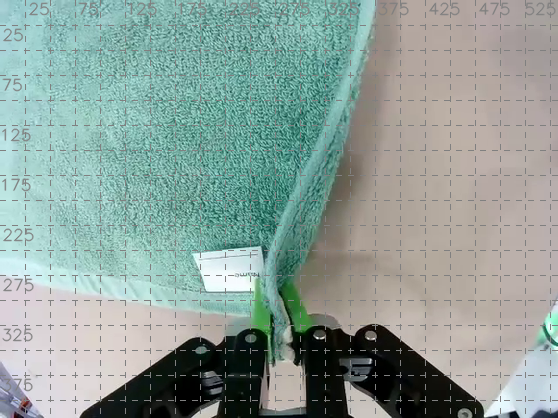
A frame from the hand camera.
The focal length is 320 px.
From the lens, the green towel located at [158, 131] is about 133 mm away.
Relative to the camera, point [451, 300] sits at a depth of 147 mm.
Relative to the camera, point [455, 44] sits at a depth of 100 mm.
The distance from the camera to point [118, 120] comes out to 133 mm.
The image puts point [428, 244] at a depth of 137 mm.
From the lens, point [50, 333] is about 218 mm away.
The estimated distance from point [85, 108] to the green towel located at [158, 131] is 45 mm.
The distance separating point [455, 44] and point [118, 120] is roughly 153 mm.
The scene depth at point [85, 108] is 132 mm.
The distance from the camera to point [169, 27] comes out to 113 mm.
